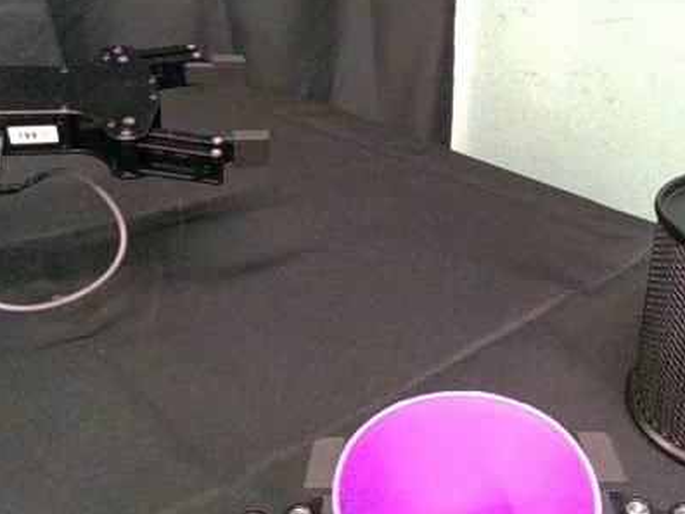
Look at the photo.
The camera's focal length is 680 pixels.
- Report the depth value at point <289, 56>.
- 89.1 cm
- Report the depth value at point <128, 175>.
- 34.9 cm
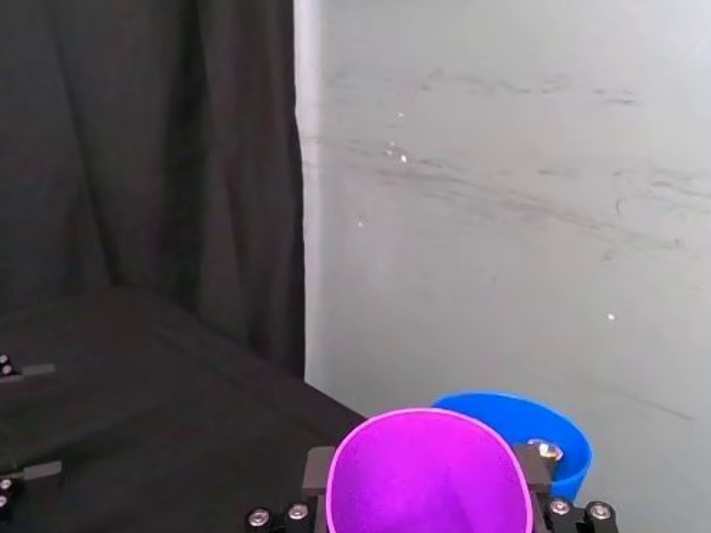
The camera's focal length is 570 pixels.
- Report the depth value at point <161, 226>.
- 85.0 cm
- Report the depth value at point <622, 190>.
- 59.3 cm
